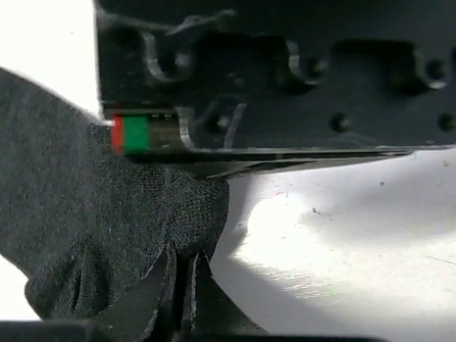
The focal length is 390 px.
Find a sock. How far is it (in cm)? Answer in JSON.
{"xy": [13, 163], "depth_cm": 20.3}
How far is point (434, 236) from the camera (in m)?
0.124
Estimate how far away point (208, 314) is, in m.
0.082
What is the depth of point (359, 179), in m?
0.136
